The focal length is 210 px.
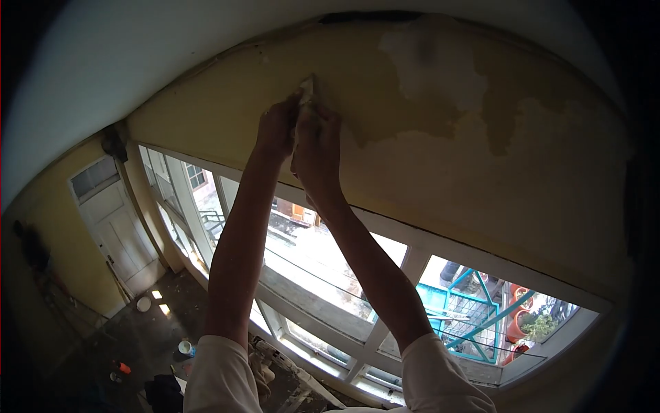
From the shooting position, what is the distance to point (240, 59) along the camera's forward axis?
33.4cm

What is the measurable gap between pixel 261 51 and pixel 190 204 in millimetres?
1325

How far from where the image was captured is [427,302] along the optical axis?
58.46 inches

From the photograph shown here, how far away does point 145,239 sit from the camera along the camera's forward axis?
2.384 meters

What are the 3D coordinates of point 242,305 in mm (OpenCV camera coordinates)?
(-100, 127, 246)

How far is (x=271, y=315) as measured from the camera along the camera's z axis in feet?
4.144

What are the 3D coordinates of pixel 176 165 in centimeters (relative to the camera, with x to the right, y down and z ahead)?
(-91.4, -28.2, 112.1)

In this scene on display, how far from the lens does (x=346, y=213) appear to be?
228mm

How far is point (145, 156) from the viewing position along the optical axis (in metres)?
1.758

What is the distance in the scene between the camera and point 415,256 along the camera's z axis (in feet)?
1.236

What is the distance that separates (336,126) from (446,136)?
14.4 centimetres

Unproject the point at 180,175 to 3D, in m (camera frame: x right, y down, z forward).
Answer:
(-0.921, -0.221, 1.188)

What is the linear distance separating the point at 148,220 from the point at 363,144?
3.206m

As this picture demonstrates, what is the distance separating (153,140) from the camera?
96.5 centimetres

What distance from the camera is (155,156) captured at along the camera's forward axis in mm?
1488
